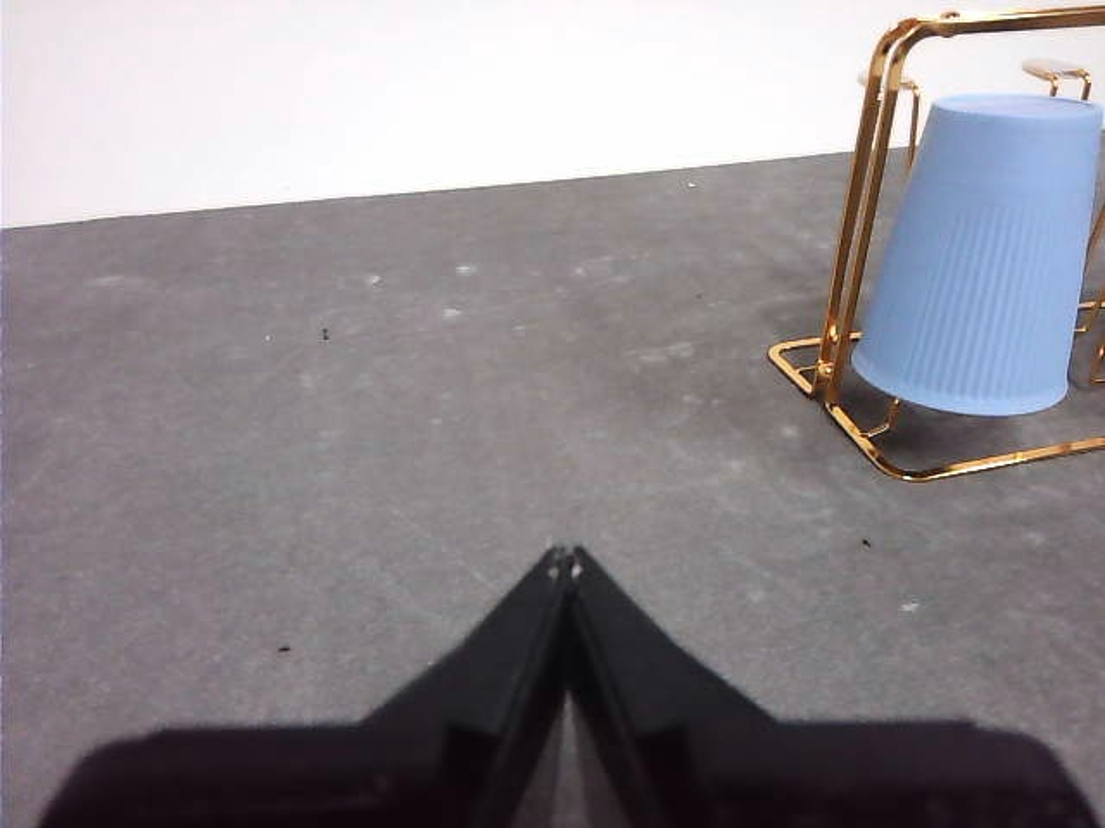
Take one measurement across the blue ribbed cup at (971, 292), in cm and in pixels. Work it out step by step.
True size: about 11.6 cm
Edges: (955, 410), (998, 96)
Size in the image = sqrt((998 - 955)^2 + (410 - 96)^2) = 317 px
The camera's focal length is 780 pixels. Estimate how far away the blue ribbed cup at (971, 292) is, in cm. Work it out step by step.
Distance = focal length * true size / size in the image = 780 * 11.6 / 317 = 28.5 cm
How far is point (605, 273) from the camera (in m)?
0.542
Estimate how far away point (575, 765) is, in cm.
23.3
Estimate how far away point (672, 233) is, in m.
0.602
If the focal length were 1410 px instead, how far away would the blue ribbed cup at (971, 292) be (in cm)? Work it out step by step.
Distance = focal length * true size / size in the image = 1410 * 11.6 / 317 = 51.6 cm
